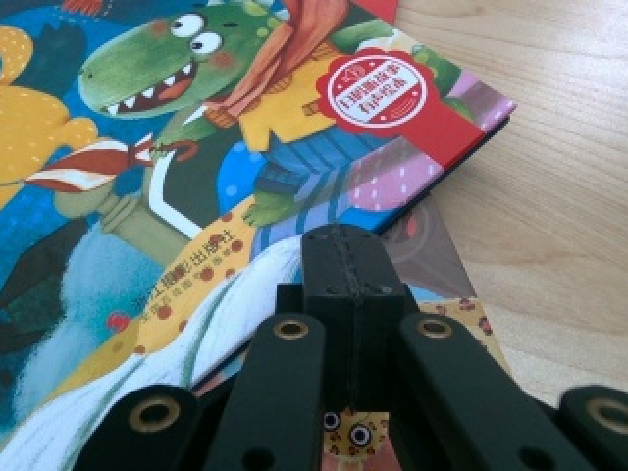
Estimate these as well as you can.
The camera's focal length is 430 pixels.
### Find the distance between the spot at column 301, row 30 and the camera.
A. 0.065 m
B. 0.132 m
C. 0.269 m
B. 0.132 m

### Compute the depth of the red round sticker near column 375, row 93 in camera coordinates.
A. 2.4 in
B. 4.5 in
B. 4.5 in

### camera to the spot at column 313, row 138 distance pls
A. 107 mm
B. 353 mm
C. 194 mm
A. 107 mm

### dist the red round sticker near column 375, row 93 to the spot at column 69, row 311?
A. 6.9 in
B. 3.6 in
B. 3.6 in

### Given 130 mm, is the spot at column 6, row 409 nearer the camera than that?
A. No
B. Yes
B. Yes

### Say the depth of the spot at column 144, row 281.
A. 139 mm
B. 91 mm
B. 91 mm

